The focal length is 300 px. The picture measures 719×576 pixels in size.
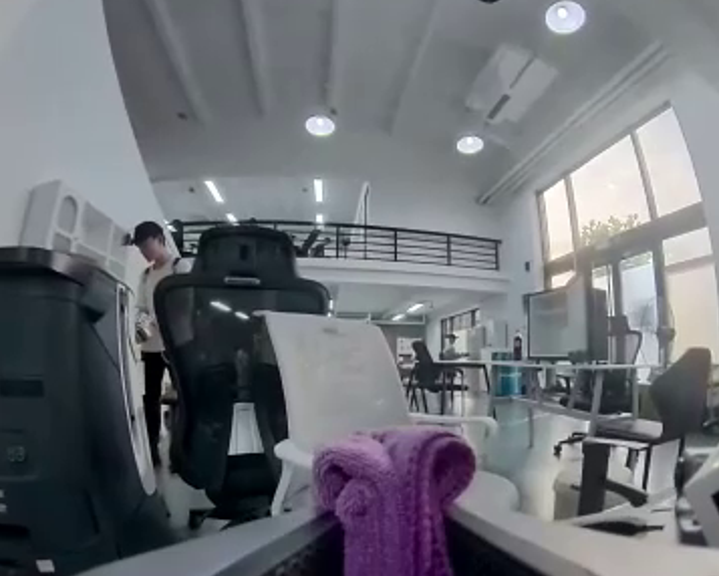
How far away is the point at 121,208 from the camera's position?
2.54 m

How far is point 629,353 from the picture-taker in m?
1.87

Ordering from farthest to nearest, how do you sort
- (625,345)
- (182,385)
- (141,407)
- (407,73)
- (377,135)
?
(377,135), (407,73), (625,345), (141,407), (182,385)

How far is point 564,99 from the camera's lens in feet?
13.90

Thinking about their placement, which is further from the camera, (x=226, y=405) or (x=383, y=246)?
(x=383, y=246)

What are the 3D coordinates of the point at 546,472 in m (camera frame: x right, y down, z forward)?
(1.219, 1.152, 1.508)

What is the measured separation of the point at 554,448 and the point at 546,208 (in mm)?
5152

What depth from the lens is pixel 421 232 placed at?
6529mm

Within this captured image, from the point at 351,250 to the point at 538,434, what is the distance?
16.386 feet

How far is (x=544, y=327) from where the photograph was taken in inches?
69.49

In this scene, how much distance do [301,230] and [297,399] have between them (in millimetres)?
6198

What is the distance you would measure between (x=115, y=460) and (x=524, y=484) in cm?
195.8

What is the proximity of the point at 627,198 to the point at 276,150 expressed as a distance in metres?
6.29

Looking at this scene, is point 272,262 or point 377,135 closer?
point 272,262

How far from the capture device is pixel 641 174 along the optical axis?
3451mm

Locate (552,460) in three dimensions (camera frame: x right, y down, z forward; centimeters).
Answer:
(142.0, 121.0, 171.9)

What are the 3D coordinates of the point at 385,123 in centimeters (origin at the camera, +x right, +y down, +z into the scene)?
(48.8, -339.7, 611.1)

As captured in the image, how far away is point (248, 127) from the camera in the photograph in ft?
19.09

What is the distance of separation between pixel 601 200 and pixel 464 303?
3645mm

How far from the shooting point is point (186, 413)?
814mm

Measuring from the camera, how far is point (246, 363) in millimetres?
853

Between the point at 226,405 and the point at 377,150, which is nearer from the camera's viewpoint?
the point at 226,405

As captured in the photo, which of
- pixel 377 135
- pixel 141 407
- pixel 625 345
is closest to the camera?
pixel 141 407
